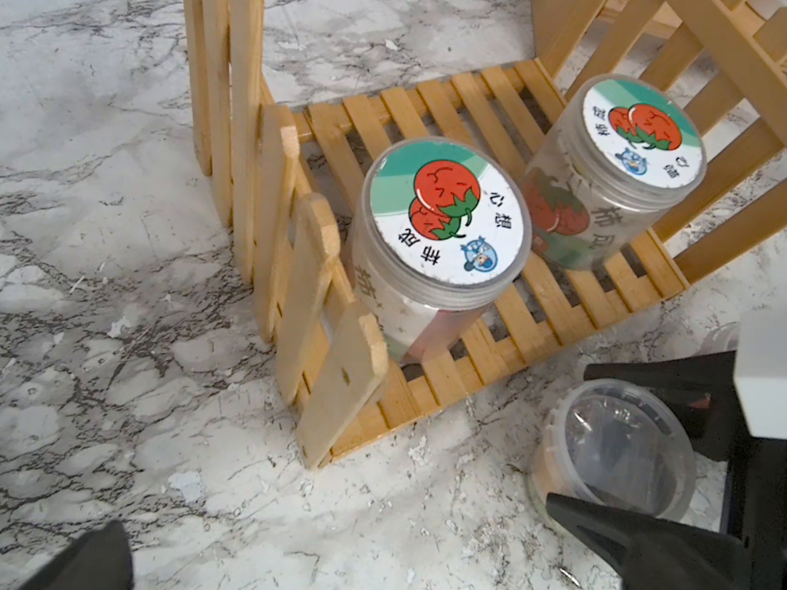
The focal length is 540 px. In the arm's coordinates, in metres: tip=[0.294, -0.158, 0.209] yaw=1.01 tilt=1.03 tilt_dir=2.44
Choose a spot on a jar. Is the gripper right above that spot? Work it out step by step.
Jar: at (440, 240)
Where the gripper would land: (284, 587)
Error right in the image: about 0.049 m
Error up in the image: about 0.123 m
Image right, in the arm's axes = (cos(yaw), sin(yaw)) = (cos(1.01), sin(1.01)) = (0.532, 0.847)
Image up, in the arm's axes = (-sin(yaw), cos(yaw)) = (-0.847, 0.532)
Move = error right * image right + error up * image up = 0.049 * (0.532, 0.847) + 0.123 * (-0.847, 0.532) = (-0.078, 0.107) m
New position = tip + move = (0.294, -0.158) + (-0.078, 0.107) = (0.216, -0.051) m
Distance to move = sqrt((-0.078)^2 + 0.107^2) = 0.132 m
Lined up (within 0.02 m)? 0.132 >= 0.02, so no
